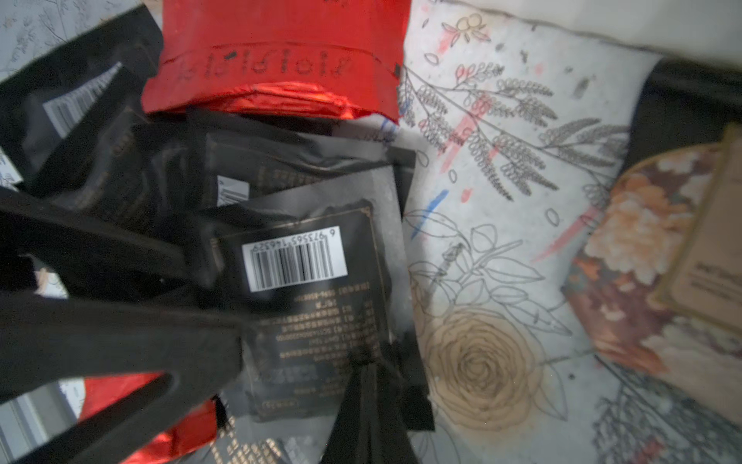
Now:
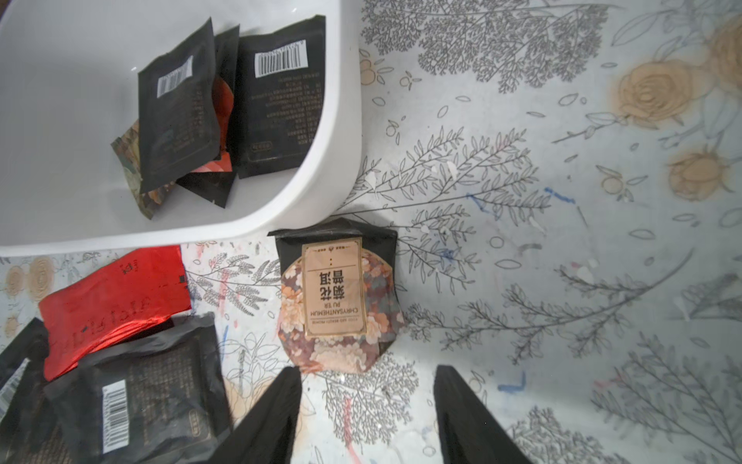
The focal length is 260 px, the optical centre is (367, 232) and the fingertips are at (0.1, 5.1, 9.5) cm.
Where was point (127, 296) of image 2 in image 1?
[319, 40]
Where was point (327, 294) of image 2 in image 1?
out of view
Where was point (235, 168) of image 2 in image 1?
out of view
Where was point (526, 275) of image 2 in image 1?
out of view
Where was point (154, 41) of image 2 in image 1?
out of view
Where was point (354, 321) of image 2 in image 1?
out of view
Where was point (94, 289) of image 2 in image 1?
[267, 2]
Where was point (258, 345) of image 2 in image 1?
[496, 252]
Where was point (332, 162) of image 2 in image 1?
out of view
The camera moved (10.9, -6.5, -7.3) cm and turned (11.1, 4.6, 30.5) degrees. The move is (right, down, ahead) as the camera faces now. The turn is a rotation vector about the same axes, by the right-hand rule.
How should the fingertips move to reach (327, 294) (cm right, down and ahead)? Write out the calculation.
Match in image 1: out of view, so can't triangulate
Depth ≈ 14.7 cm
Right of the camera ≈ -2.3 cm
Down from the camera ≈ 3.3 cm
From the fingertips = (right, down, depth) - fingertips = (-2.3, 3.3, 14.7) - (0.1, 5.1, 9.5) = (-2.4, -1.8, 5.2) cm
Would the fingertips close on that exact spot? no
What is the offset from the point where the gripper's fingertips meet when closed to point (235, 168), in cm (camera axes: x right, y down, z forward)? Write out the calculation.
Match in image 1: out of view, so can't triangulate
Depth ≈ 17.4 cm
Right of the camera ≈ -8.9 cm
Down from the camera ≈ -4.0 cm
From the fingertips = (right, down, depth) - fingertips = (-8.9, -4.0, 17.4) - (0.1, 5.1, 9.5) = (-9.0, -9.1, 7.9) cm
Would the fingertips close on that exact spot? no
